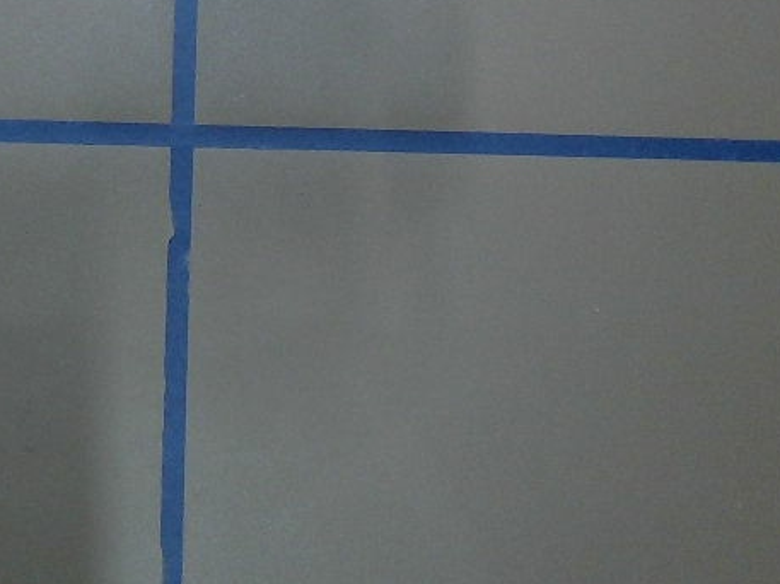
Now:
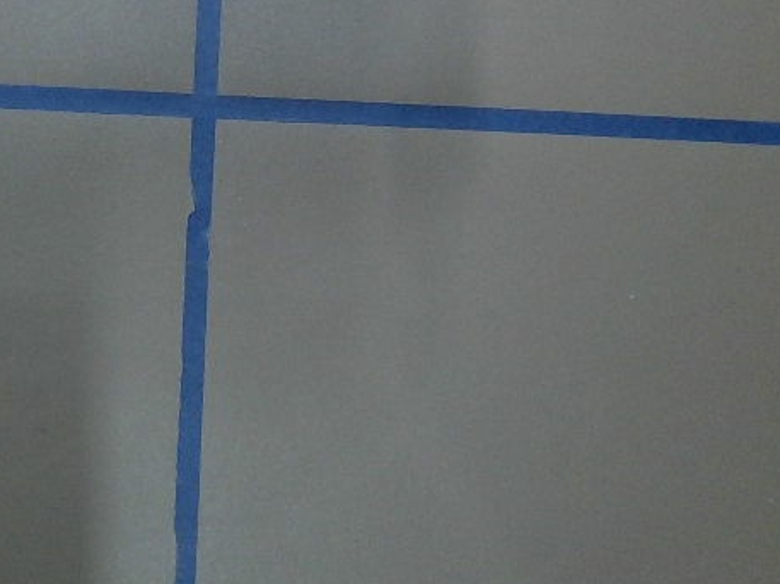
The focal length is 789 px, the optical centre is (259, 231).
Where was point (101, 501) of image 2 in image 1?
[90, 517]
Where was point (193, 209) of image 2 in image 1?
[173, 234]
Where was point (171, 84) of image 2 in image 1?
[149, 115]
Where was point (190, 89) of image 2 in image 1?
[168, 120]
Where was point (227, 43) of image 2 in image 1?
[203, 75]
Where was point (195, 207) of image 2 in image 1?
[174, 232]
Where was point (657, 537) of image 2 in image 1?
[630, 542]
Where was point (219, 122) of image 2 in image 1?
[196, 150]
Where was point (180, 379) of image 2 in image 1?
[163, 398]
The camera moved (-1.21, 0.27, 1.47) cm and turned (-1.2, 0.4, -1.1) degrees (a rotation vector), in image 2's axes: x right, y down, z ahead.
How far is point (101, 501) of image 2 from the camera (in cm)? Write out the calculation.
Same point in image 1: (90, 517)
Lens distortion: small
With the camera's turn undone = (90, 517) rotated by (1.2, -0.4, 1.1) degrees = (80, 496)
Disparity in x = 80 - 101 = -21 px
Pixels from centre = 80 - 259 = -179 px
Depth = (focal length * move right - pixels from centre * move ahead) / disparity = (789 * (-1.21) - (-179) * 1.47) / (-21) = (-954.69 - (-263.13)) / (-21) = -691.56 / (-21) = 32.9 cm
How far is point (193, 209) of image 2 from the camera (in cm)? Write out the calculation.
Same point in image 1: (173, 234)
Lens distortion: small
With the camera's turn undone = (173, 234) rotated by (1.2, -0.4, 1.1) degrees = (168, 216)
Disparity in x = 168 - 193 = -25 px
Pixels from centre = 168 - 259 = -91 px
Depth = (focal length * move right - pixels from centre * move ahead) / disparity = (789 * (-1.21) - (-91) * 1.47) / (-25) = (-954.69 - (-133.77)) / (-25) = -820.92 / (-25) = 32.8 cm
